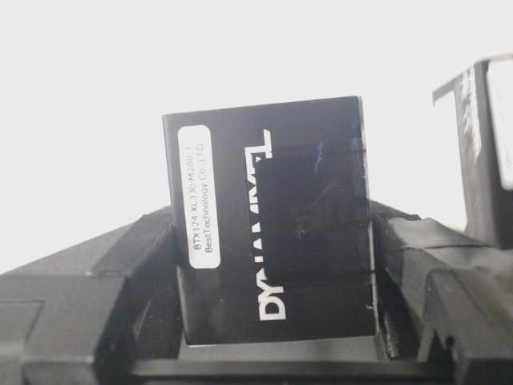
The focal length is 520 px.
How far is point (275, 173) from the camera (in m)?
0.124
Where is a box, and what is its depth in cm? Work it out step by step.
Location: (268, 180)
Edge pixels: (261, 106), (282, 340)
Span in pixels = √((282 - 261)² + (340 - 106)²) = 235 px
Real span ≈ 5.7 cm
Distance from the camera = focal length × real span / span in pixels = 520 × 5.7 / 235 = 12.6 cm
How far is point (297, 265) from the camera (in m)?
0.126
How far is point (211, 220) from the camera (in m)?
0.126
